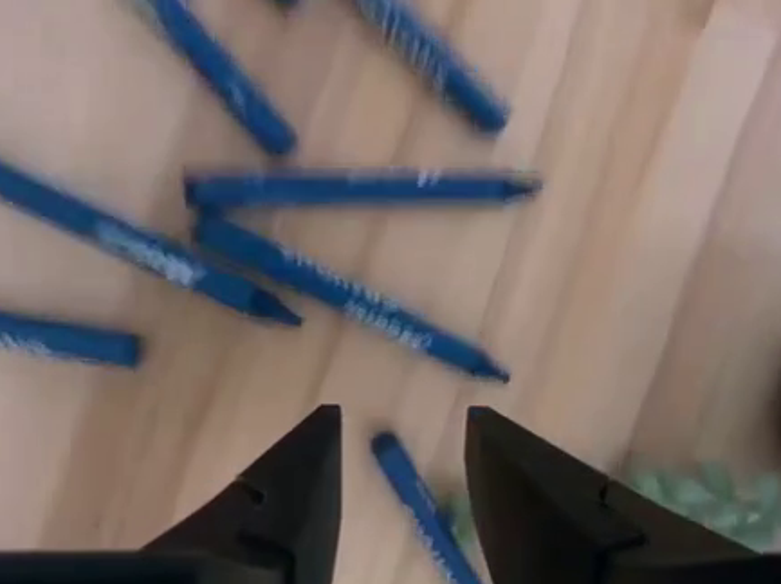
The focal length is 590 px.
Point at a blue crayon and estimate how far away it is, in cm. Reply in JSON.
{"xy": [276, 262], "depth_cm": 13.7}
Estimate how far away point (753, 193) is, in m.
0.169
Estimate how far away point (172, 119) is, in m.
0.132
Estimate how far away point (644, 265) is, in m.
0.164
